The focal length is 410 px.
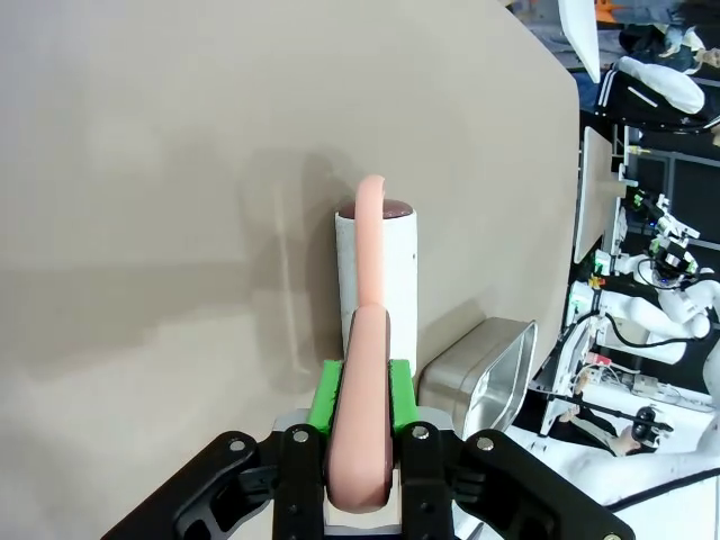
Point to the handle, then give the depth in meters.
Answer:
(360, 417), 0.115 meters

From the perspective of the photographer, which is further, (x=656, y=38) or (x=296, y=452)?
(x=656, y=38)

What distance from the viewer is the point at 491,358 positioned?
344 mm

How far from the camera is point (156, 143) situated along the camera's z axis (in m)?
0.142

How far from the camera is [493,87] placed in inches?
14.45

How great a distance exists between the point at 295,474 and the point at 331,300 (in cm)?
15.1

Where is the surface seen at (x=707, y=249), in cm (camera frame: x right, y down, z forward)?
(356.5, -27.9, 307.8)

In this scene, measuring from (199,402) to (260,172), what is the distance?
11.3 cm

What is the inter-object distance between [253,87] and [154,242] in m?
0.083

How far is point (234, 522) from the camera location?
3.77 inches

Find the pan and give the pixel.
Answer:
(484, 377)

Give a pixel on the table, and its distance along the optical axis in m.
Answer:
(170, 169), 0.149 m

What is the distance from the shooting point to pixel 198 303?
0.563ft

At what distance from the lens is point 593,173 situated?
1.605 metres

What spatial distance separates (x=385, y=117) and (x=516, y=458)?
0.702ft

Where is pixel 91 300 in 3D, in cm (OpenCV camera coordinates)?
(-10.1, 0.9, 13.3)

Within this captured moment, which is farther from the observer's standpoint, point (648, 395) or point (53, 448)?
point (648, 395)

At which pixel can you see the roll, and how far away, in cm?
[399, 281], 20.4 cm

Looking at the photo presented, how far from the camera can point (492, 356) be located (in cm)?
34.7

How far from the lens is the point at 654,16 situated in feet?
5.459

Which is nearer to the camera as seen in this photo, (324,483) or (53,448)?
(324,483)
